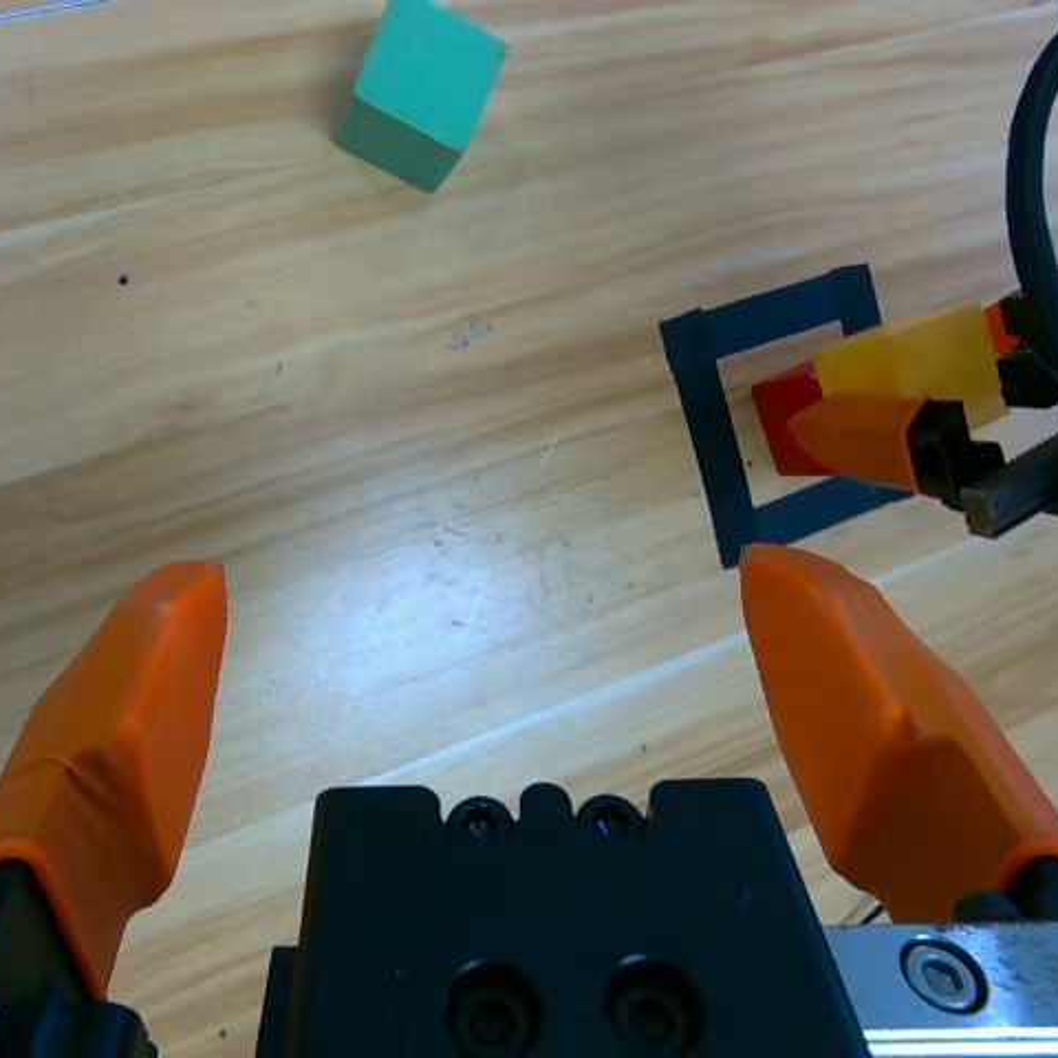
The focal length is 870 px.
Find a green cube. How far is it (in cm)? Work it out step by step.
Pixel: (422, 91)
Opposite edges: (361, 68), (481, 117)
Apparent size = √((481 - 361)² + (117 - 68)²) = 130 px
Actual size ≈ 4.0 cm
Distance from the camera = focal length · actual size / apparent size = 870 · 4.0 / 130 = 26.8 cm
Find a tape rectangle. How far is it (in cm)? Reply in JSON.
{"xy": [708, 439], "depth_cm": 34.8}
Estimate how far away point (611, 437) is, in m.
0.34
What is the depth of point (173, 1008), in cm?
30.5
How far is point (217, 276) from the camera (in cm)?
29.8
